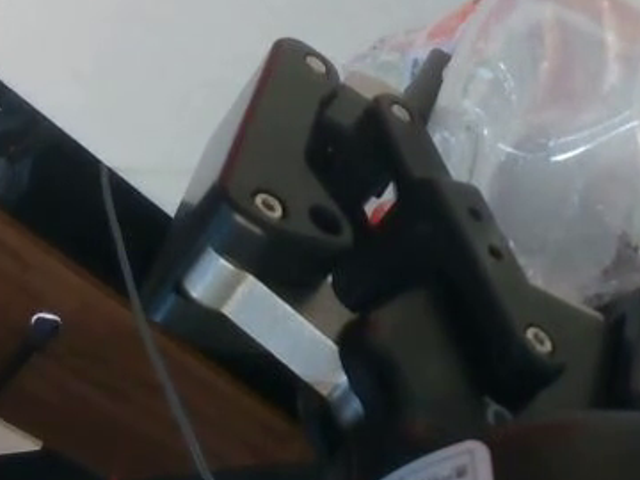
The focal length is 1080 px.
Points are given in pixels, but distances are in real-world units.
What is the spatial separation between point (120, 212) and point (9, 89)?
0.14 metres

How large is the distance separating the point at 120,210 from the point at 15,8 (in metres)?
0.24

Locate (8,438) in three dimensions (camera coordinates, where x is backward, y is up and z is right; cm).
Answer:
(-150.8, -27.5, -43.2)

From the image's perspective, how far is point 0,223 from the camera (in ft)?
3.29

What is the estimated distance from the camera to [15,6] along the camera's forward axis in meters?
0.71

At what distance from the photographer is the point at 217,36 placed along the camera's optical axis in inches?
27.37

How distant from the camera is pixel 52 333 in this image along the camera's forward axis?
45.39 inches

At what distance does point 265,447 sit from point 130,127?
634 mm

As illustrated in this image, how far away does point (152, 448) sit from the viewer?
1396 mm

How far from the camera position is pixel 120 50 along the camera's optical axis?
72.2 cm

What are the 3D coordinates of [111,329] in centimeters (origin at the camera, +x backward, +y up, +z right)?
(-113.8, -9.4, -21.9)

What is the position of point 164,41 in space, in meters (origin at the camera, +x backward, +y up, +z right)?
(-0.708, 0.128, -0.101)

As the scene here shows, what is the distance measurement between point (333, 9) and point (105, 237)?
41.7 centimetres

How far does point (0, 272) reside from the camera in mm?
1080

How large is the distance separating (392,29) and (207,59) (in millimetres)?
129

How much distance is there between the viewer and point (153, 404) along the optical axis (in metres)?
1.28

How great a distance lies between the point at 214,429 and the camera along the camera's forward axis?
1305 millimetres
